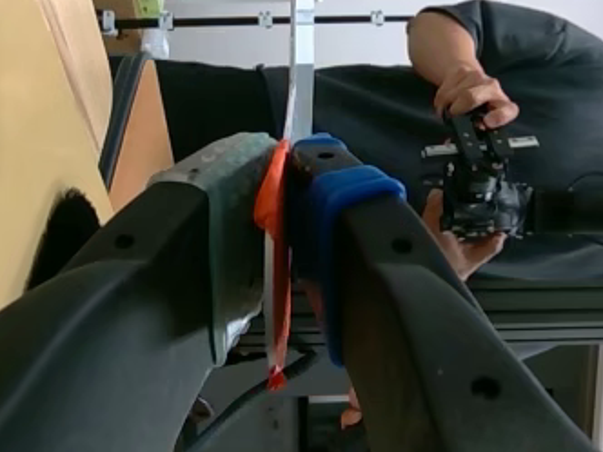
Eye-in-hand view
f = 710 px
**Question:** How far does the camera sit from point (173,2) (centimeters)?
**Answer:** Roughly 235.2 centimeters.

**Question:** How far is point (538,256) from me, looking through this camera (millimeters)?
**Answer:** It's about 1054 millimeters away.

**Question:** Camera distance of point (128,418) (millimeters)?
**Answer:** 84 millimeters.

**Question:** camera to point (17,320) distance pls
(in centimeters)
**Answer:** I'd estimate 7.5 centimeters.

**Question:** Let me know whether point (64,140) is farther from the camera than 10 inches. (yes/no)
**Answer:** no

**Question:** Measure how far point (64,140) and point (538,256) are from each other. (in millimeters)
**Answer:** I'd say 944 millimeters.

